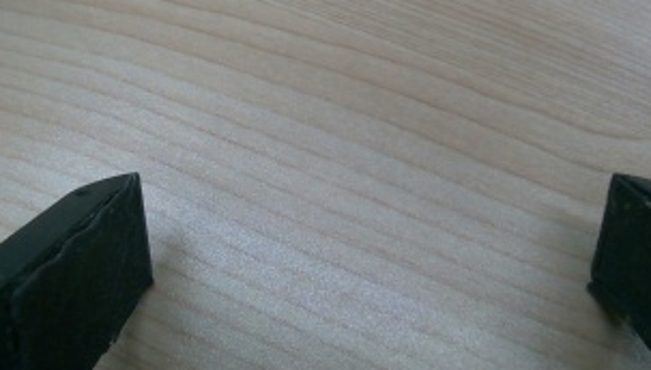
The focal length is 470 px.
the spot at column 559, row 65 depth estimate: 11.8 centimeters
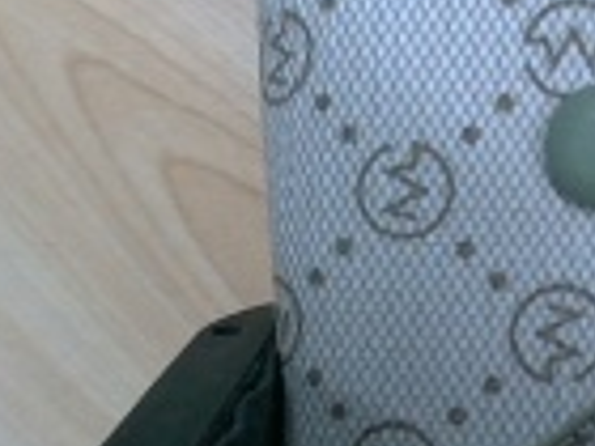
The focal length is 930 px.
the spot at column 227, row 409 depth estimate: 7.9 centimeters
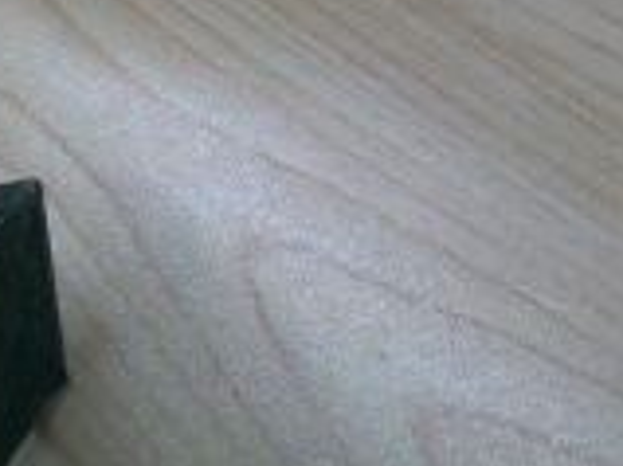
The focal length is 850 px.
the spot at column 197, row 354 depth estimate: 10.0 centimeters
